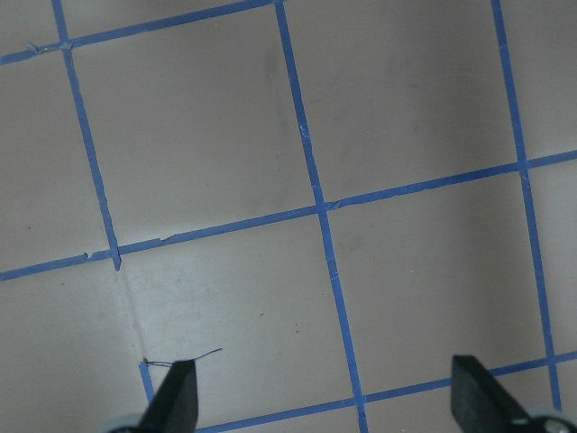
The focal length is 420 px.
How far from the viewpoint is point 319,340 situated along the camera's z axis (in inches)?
19.82

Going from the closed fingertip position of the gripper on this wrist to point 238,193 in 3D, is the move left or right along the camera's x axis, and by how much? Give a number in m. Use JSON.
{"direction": "left", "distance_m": 0.072}

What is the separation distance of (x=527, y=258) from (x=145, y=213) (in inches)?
17.80

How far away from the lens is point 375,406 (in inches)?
20.14

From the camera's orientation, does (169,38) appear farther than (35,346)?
No

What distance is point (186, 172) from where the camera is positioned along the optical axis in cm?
48.3

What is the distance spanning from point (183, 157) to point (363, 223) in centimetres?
22.2

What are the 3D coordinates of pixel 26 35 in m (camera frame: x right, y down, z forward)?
(-0.296, -0.203, 0.467)

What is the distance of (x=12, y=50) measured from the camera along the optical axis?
469mm

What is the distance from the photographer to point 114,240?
490mm

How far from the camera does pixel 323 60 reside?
472 millimetres

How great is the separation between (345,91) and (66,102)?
0.317 metres

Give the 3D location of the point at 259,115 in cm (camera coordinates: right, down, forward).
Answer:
(-3.5, -11.6, 47.7)

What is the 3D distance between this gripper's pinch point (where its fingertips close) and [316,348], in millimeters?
359

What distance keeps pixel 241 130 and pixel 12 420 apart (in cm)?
45.4

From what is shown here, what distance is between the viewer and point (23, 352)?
50.4cm

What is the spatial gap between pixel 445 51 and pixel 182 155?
12.61 inches

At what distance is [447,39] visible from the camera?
47.0 cm

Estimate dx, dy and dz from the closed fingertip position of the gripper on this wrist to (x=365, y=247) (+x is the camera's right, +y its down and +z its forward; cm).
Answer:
(7.7, -2.1, 33.3)

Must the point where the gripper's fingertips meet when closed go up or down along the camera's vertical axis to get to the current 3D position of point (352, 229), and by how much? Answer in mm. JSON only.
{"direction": "up", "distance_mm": 42}

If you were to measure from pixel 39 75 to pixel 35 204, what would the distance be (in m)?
0.147

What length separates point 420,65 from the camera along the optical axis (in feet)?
1.551

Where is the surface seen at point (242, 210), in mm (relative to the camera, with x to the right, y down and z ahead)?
(-55, -7, 488)
